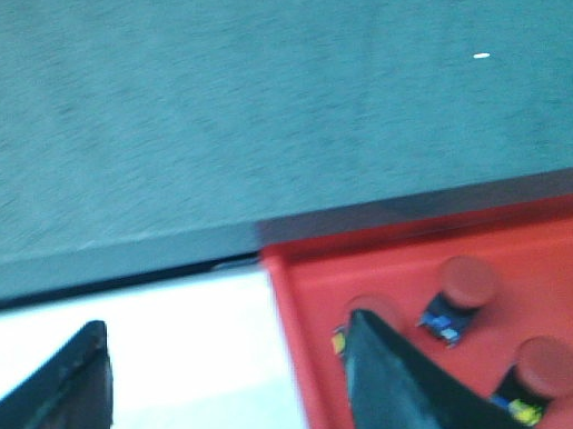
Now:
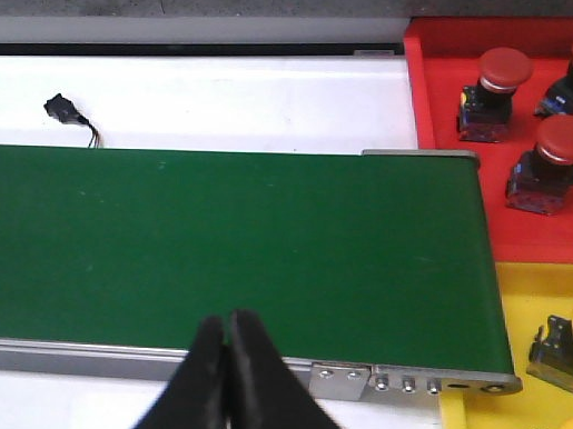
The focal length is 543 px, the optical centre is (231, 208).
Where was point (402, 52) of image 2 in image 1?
[266, 258]
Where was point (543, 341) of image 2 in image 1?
out of view
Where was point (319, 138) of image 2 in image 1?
[190, 404]
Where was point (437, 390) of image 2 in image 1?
out of view
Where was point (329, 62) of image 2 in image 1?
[189, 289]
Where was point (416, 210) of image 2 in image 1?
out of view
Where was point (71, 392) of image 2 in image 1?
out of view
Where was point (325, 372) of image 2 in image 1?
out of view
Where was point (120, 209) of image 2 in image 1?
out of view
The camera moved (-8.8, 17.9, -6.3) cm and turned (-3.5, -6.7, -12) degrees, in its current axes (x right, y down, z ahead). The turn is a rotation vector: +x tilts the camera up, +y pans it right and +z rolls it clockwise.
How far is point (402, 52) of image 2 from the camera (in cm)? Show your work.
Match in image 1: (266, 258)
Lens distortion: small
Without the rotation = (266, 258) rotated by (3.5, 6.7, 12) degrees = (322, 238)
Parallax in y = 238 - 52 = 186 px
Pixels from centre = 238 - 208 = 30 px
Depth = (focal length × move down - pixels from centre × move ahead) / parallax = (543 × 17.9 - 30 × (-6.3)) / 186 = (9719.7 - (-189)) / 186 = 9908.7 / 186 = 53.3 cm
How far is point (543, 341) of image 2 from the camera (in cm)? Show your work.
Match in image 1: out of view, so can't triangulate
Depth by eye ≈ 33.7 cm
